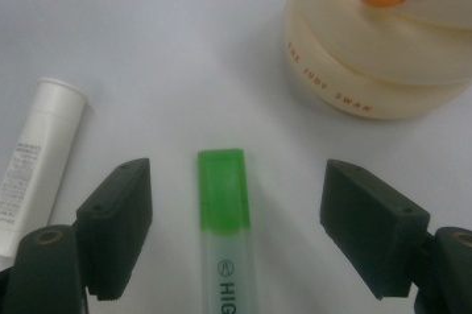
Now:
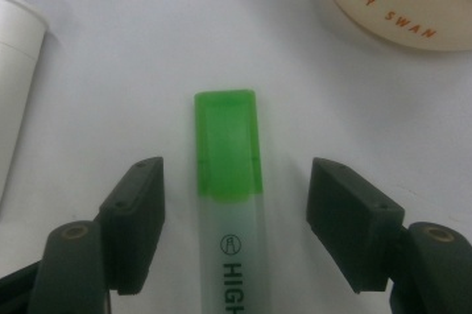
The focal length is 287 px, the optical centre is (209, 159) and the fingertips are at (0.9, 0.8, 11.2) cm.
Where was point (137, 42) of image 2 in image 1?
[154, 112]
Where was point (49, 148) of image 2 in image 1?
[83, 193]
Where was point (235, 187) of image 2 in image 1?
[229, 222]
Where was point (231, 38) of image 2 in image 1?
[226, 109]
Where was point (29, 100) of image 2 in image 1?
[69, 156]
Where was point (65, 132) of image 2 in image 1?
[96, 180]
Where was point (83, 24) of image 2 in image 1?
[113, 98]
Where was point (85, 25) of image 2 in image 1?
[114, 99]
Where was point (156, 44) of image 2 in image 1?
[168, 113]
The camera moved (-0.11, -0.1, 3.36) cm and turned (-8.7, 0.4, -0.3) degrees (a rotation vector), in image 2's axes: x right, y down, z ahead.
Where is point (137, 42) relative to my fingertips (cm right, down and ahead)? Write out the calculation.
Same point in image 1: (154, 112)
Lens distortion: small
With the camera's turn undone = (154, 112) rotated by (8.7, -0.4, 0.3) degrees = (150, 65)
Shift in y = 65 - 42 = 23 px
Pixels from centre = 65 - 159 = -94 px
Depth = (focal length * move down - pixels from centre * move ahead) / shift = (287 * (-0.1) - (-94) * 3.36) / 23 = (-28.7 - (-315.84)) / 23 = 287.14 / 23 = 12.5 cm
Right of the camera = (x - centre x) * depth / focal length = (137 - 209) * 12.5 / 287 = -3.1 cm
Down from the camera = (y - centre y) * depth / focal length = (42 - 159) * 12.5 / 287 = -5.1 cm
Offset = (right, down, depth) - fingertips = (-3.1, -5.1, 12.5) - (0.9, 0.8, 11.2) = (-4.0, -5.9, 1.3) cm
Between the fingers? no
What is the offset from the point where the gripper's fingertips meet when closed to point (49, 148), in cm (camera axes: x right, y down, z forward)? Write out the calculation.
Same point in image 1: (83, 193)
Lens distortion: small
With the camera's turn undone = (83, 193) rotated by (8.7, -0.4, 0.3) degrees = (81, 149)
Shift in x = 81 - 49 = 32 px
Pixels from centre = 81 - 209 = -128 px
Depth = (focal length * move right - pixels from centre * move ahead) / shift = (287 * (-0.11) - (-128) * 3.36) / 32 = (-31.57 - (-430.08)) / 32 = 398.51 / 32 = 12.5 cm
Right of the camera = (x - centre x) * depth / focal length = (49 - 209) * 12.5 / 287 = -7.0 cm
Down from the camera = (y - centre y) * depth / focal length = (148 - 159) * 12.5 / 287 = -0.5 cm
Offset = (right, down, depth) - fingertips = (-7.0, -0.5, 12.5) - (0.9, 0.8, 11.2) = (-7.9, -1.3, 1.3) cm
Between the fingers? no
